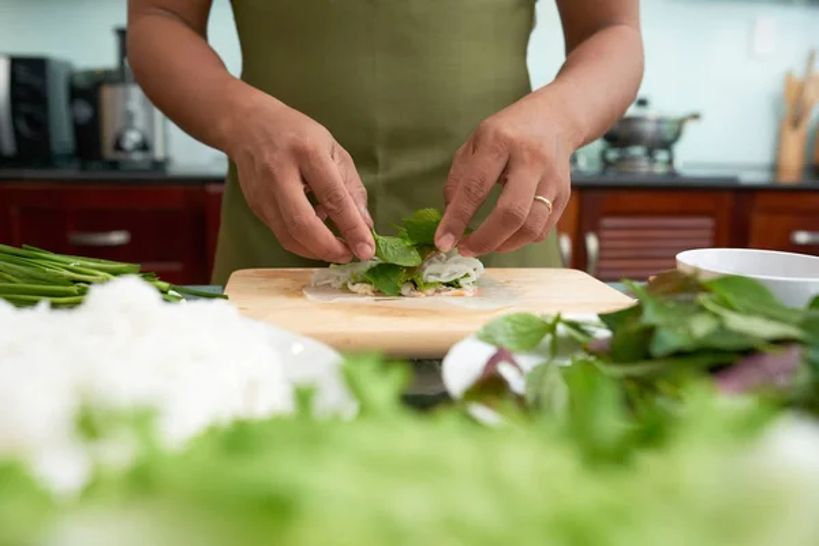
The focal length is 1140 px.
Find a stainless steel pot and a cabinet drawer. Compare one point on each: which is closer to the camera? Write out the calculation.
Stainless steel pot: at (647, 128), depth ~ 301.9 cm
Cabinet drawer: at (111, 235), depth ~ 265.7 cm
Depths: 265.7 < 301.9
Closer to the camera: cabinet drawer
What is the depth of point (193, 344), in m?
1.070
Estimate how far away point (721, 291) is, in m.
1.118
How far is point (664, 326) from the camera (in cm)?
110.0
